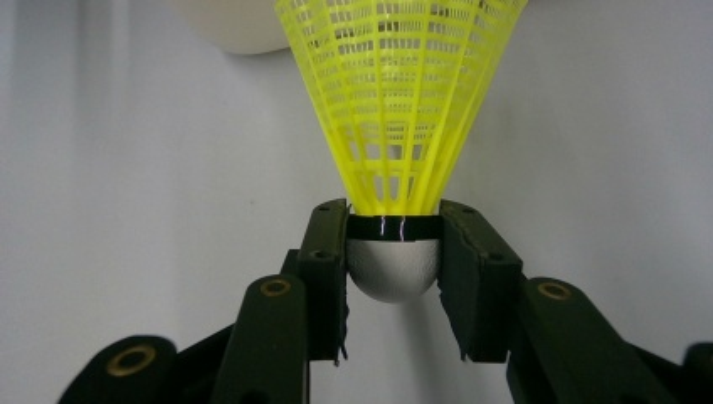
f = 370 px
> What depth would a depth sensor at the camera report for the point at (396, 251)?
A: 8.0 cm
B: 4.1 cm
C: 2.1 cm
A
> The point at (350, 138) — depth?
A: 7.7 cm
B: 11.1 cm
A
> From this vantage point, how far off is the yellow skirt near (399, 93)?
A: 14.8 cm
B: 7.2 cm
B
> Which object lies further away from the lens, the point at (300, 381) or the point at (285, 280)?
A: the point at (300, 381)
B: the point at (285, 280)
B
> the camera and the point at (644, 180) less than 21 cm apart?
A: Yes
B: No
A
> Please give distance of the point at (644, 180) from the yellow skirt near (399, 93).
A: 11.8 cm
B: 7.8 cm
A
> how far apart the point at (285, 280) and the point at (300, 381)
A: 1.2 cm
B: 2.4 cm
B
